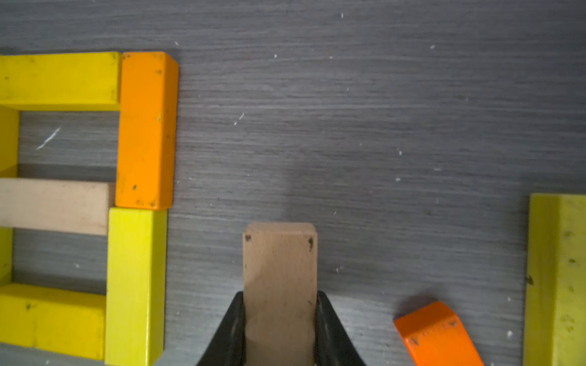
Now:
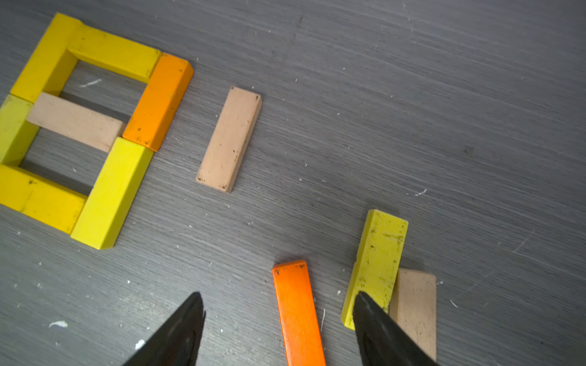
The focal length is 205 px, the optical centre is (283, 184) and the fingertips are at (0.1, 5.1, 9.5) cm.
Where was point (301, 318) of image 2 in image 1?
out of view
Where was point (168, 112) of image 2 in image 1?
[165, 145]
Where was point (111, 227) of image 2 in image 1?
[152, 336]
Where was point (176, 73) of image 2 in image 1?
[155, 79]
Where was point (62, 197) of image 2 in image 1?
[74, 314]
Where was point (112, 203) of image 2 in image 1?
[140, 306]
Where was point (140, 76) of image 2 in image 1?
[106, 104]
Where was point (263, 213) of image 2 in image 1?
[354, 248]
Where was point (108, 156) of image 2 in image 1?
[109, 240]
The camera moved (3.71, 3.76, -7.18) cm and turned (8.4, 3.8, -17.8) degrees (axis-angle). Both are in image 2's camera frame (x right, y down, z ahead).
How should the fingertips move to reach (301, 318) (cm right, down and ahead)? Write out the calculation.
Match in image 1: out of view, so can't triangulate
Estimated depth ≈ 16.0 cm
Right of the camera ≈ 1.4 cm
Down from the camera ≈ 9.8 cm
From the fingertips = (right, down, depth) − fingertips = (1.4, 9.8, 16.0) − (0.1, 5.1, 9.5) = (1.3, 4.7, 6.5) cm
Between the fingers? no
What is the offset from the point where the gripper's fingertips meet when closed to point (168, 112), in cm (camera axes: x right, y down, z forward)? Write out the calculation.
Match in image 1: (165, 145)
Lens distortion: small, but non-square pixels can throw off triangulation
Estimated depth ≈ 19.6 cm
Right of the camera ≈ -11.0 cm
Down from the camera ≈ -6.4 cm
From the fingertips = (right, down, depth) − fingertips = (-11.0, -6.4, 19.6) − (0.1, 5.1, 9.5) = (-11.1, -11.5, 10.1) cm
Between the fingers? no
